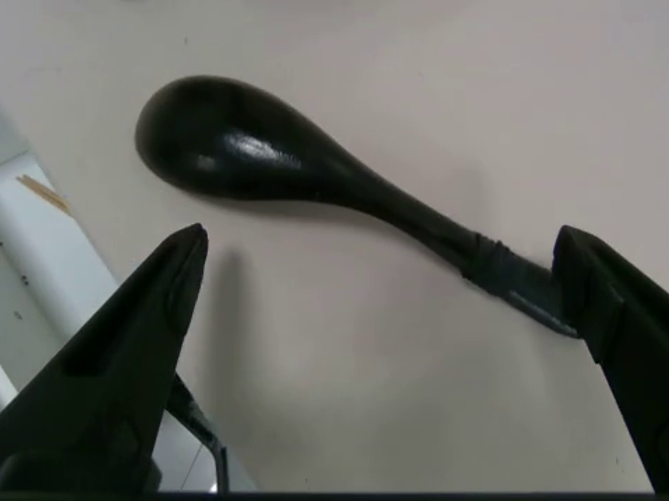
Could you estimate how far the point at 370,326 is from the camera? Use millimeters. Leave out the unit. 132
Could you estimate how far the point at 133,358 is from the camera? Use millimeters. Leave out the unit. 80
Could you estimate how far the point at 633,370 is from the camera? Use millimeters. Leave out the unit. 83
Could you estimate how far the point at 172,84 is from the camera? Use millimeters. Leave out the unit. 128
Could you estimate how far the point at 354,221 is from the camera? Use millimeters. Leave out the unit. 139
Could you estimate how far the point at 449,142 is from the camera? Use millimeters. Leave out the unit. 151
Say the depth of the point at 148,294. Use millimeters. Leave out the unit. 90
